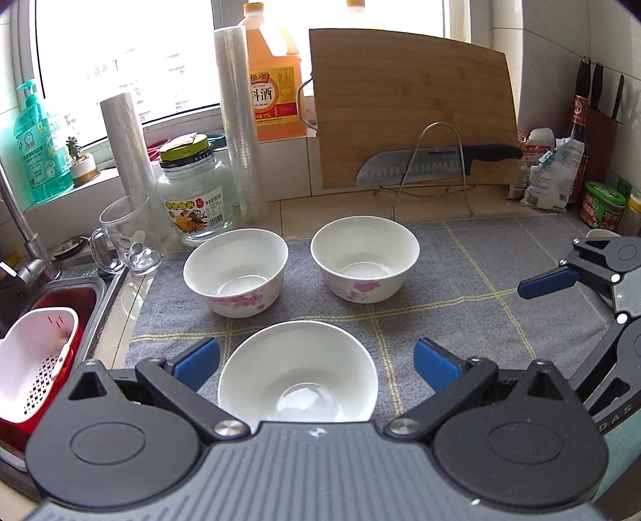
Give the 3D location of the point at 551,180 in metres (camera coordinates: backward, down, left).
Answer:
(-0.412, -0.165, -0.438)

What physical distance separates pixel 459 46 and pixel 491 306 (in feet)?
1.349

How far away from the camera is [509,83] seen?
36.6 centimetres

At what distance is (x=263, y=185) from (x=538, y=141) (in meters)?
0.535

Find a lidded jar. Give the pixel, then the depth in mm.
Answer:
(196, 200), 366 mm

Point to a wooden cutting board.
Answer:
(413, 100)

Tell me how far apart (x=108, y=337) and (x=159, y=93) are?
484mm

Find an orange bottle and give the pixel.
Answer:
[275, 76]

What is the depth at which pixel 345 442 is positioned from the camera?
0.049 metres

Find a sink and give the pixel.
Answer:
(60, 297)

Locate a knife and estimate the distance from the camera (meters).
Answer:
[437,162], 0.394 meters

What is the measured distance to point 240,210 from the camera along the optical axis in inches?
17.73

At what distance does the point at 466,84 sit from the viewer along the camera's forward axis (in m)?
0.367

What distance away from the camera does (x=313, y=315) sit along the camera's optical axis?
291 mm

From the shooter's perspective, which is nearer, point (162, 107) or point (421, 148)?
point (421, 148)

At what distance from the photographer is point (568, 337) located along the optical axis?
238 millimetres

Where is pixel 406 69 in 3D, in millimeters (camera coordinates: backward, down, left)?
(-357, -298, -132)

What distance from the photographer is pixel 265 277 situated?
13.24 inches

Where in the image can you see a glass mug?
[128,241]

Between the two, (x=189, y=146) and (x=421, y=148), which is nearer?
(x=189, y=146)

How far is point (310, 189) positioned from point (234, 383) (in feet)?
1.242

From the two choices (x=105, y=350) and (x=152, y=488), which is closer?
(x=152, y=488)

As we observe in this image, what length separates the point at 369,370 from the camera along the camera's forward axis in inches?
7.52
